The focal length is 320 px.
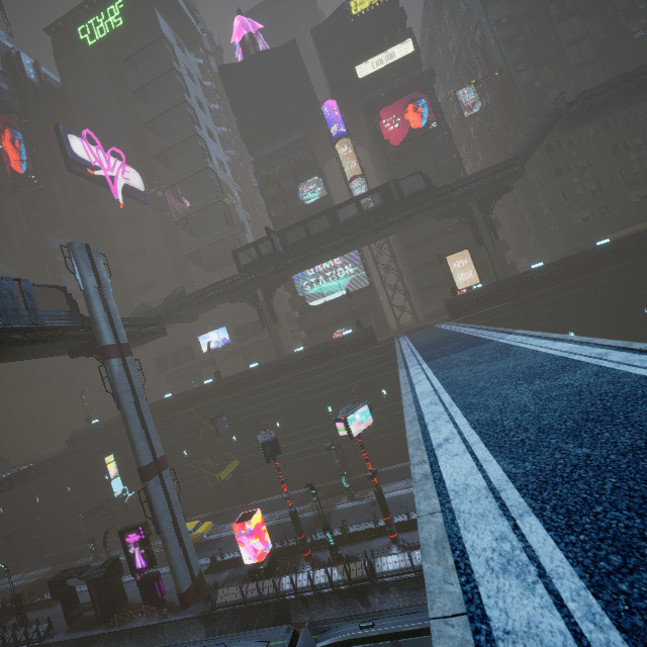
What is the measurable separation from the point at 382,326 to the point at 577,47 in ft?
128

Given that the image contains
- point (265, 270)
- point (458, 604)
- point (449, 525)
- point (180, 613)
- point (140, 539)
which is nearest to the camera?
point (458, 604)

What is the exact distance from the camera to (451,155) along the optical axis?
42.3 m

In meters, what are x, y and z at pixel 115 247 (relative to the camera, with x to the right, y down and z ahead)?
(-38.85, -14.27, 60.50)

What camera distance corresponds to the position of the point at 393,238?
48.8 meters

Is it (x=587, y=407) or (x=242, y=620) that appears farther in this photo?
(x=242, y=620)

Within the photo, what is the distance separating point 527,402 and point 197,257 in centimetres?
5593

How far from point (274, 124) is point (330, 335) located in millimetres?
30778

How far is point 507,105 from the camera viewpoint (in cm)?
4119

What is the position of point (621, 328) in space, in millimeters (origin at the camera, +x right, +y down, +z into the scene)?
(26401, 403, 28688)

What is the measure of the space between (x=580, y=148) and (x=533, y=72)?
34.7 ft

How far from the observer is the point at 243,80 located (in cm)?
4662

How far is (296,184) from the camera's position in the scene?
4634 cm

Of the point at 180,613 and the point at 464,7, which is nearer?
the point at 180,613

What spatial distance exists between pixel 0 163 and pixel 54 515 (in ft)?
213

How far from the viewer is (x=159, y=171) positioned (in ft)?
180

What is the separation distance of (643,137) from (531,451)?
53.1 meters

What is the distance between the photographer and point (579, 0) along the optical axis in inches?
1515

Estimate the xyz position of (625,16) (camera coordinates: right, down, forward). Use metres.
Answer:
(33.76, -34.32, 36.19)

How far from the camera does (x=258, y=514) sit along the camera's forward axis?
32.7m

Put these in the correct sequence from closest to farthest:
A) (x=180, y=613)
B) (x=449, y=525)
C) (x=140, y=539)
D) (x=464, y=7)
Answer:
1. (x=449, y=525)
2. (x=180, y=613)
3. (x=140, y=539)
4. (x=464, y=7)

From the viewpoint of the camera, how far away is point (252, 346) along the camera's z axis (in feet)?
171

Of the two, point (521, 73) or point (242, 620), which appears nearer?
point (242, 620)
